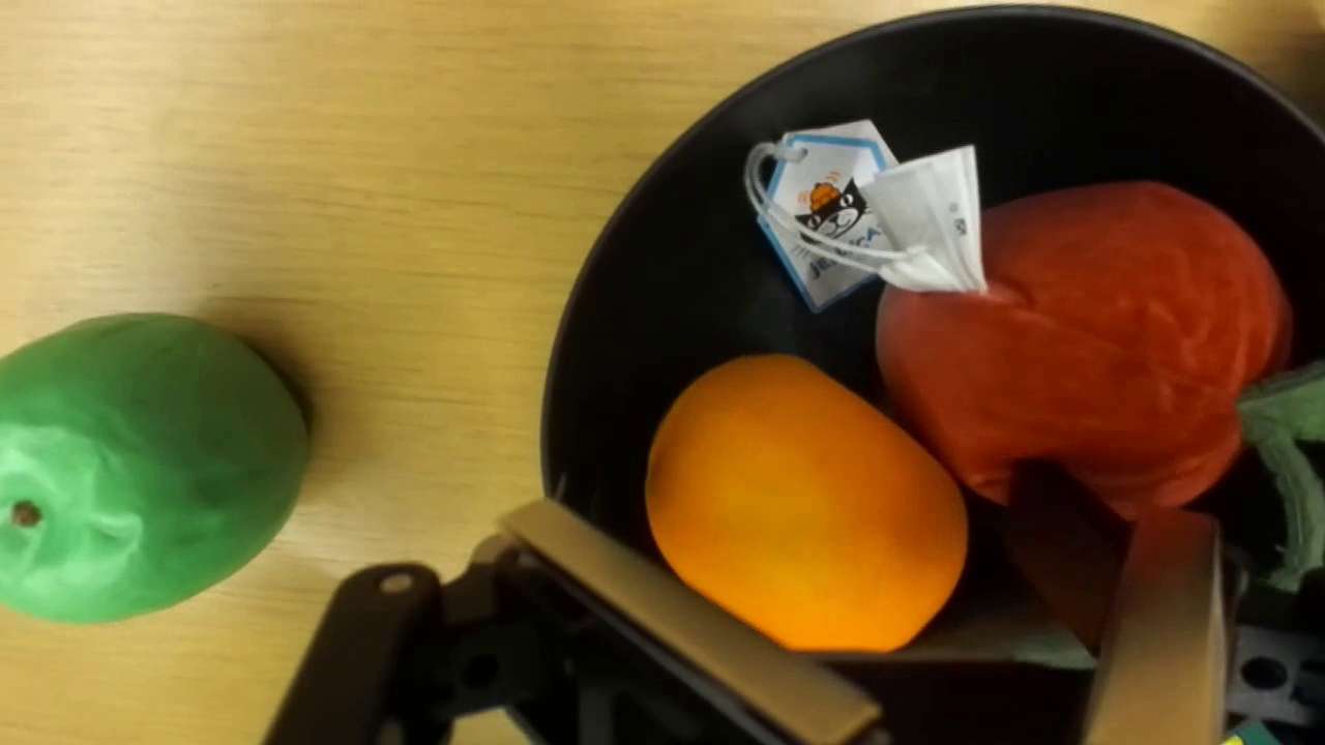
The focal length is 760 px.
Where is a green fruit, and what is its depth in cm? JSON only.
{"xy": [155, 466], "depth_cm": 17.3}
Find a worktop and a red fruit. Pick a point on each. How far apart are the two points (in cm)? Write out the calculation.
Worktop: at (414, 206), depth ≈ 21.4 cm
Red fruit: at (1086, 343), depth ≈ 14.5 cm
Offset across the image ≈ 15.7 cm
Depth offset = 21.4 - 14.5 = 6.9 cm
Distance = √(offset across the image² + depth offset²) = √(15.7² + 6.9²) = 17.1 cm
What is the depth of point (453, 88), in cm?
20.5
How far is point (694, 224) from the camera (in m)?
0.185
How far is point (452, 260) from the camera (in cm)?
21.7
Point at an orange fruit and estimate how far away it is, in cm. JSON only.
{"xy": [808, 506], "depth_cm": 15.3}
